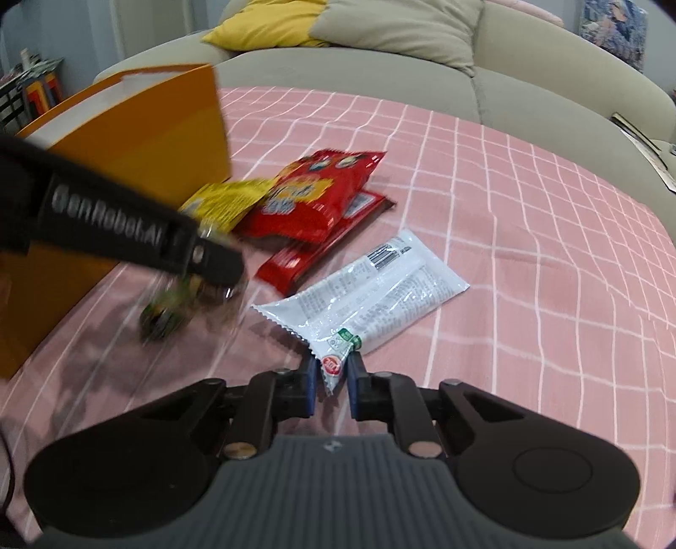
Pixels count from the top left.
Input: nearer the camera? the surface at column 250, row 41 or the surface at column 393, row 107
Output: The surface at column 393, row 107
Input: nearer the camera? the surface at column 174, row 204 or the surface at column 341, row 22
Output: The surface at column 174, row 204
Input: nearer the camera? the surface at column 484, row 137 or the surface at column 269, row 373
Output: The surface at column 269, row 373
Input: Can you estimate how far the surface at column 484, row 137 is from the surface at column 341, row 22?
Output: 59 centimetres
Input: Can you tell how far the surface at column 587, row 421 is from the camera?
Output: 14 centimetres
